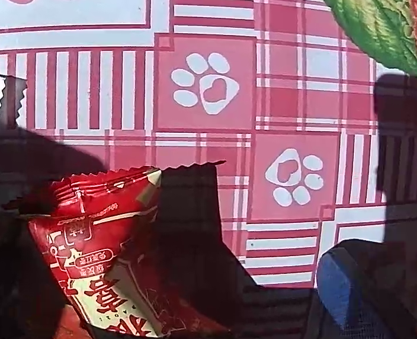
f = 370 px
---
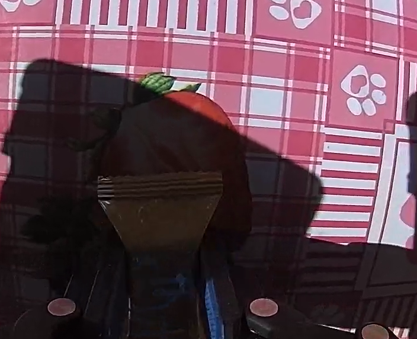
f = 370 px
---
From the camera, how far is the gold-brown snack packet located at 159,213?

10.9 centimetres

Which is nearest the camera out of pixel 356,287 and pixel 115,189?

pixel 115,189

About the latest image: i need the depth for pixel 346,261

20.2 centimetres

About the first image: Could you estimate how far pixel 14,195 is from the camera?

9.4 centimetres

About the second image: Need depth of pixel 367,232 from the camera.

20.0 centimetres

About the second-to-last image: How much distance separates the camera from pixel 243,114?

9.7 centimetres

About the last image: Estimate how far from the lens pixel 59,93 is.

17.0 centimetres

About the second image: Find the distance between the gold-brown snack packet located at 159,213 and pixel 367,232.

14.4 centimetres

